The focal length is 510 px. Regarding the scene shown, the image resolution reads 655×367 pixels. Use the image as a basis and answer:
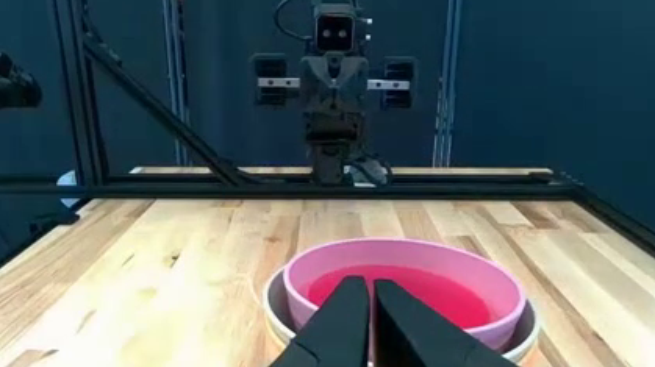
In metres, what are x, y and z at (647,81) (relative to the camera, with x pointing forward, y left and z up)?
(1.394, -0.866, 0.273)

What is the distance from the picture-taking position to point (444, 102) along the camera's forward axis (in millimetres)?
1432

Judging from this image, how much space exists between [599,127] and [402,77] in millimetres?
1072

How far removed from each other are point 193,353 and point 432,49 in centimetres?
118.9

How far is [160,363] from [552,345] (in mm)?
314

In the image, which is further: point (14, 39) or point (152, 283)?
point (14, 39)

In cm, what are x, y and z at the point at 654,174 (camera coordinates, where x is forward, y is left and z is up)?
(146.0, -93.6, 2.5)

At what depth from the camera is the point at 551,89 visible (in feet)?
4.628

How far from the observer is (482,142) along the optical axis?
1.459 metres

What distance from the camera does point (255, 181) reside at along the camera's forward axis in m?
0.787

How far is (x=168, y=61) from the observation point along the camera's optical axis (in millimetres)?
1436

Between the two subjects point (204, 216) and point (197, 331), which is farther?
point (204, 216)

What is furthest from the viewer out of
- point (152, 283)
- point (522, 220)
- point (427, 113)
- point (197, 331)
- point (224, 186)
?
point (427, 113)

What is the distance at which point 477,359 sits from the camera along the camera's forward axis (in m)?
0.068

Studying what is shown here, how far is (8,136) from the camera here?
4.878ft

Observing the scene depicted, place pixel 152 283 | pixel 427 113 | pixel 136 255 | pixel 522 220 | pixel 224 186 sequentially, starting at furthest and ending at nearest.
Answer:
pixel 427 113
pixel 224 186
pixel 522 220
pixel 136 255
pixel 152 283

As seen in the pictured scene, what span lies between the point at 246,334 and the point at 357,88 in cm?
29.4

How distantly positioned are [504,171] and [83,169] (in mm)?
697

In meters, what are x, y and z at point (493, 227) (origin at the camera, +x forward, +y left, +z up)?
(0.664, -0.217, -0.058)

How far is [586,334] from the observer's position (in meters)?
0.422

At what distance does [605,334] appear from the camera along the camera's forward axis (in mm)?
422

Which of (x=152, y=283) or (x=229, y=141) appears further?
(x=229, y=141)

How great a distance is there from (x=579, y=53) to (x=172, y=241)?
1.230m
